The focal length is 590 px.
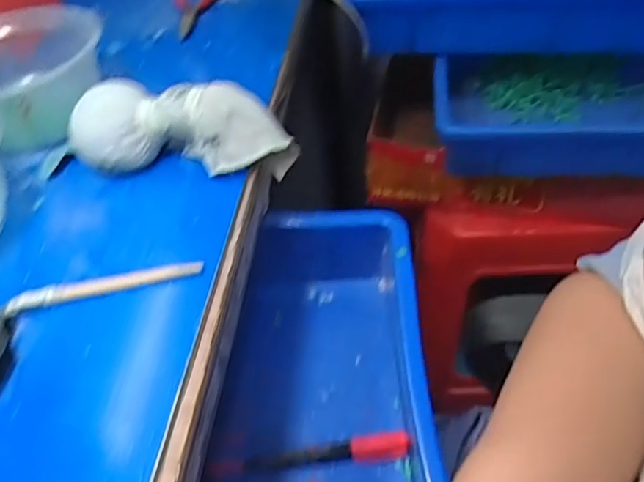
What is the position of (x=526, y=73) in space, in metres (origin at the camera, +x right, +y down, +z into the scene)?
(0.252, -0.206, 0.724)

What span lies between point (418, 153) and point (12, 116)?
433 mm

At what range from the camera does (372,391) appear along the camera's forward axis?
0.448 m

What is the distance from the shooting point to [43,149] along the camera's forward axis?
1.430 feet

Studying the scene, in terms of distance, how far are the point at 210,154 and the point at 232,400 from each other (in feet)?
0.580

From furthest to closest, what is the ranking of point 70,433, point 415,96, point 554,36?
1. point 415,96
2. point 554,36
3. point 70,433

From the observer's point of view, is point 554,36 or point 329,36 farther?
point 329,36

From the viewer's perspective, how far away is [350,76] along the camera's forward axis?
79.6cm

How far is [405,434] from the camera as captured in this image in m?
0.413

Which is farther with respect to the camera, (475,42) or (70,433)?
(475,42)

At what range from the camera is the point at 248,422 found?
41.8 centimetres

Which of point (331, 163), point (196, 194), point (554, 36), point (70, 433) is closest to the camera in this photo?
point (70, 433)

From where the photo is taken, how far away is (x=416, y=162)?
704mm

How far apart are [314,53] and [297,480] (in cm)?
51.6

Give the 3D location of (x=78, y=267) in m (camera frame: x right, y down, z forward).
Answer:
(-0.146, 0.016, 0.354)

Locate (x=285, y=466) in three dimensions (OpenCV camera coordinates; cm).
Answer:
(-2.5, 15.4, 40.2)

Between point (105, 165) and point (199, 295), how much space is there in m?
0.135

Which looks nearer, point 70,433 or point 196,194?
point 70,433

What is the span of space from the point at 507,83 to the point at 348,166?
0.369 m

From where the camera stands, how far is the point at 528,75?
72.4cm

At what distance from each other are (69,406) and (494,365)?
1.133ft

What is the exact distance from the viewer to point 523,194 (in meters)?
0.697

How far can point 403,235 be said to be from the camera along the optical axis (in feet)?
1.427
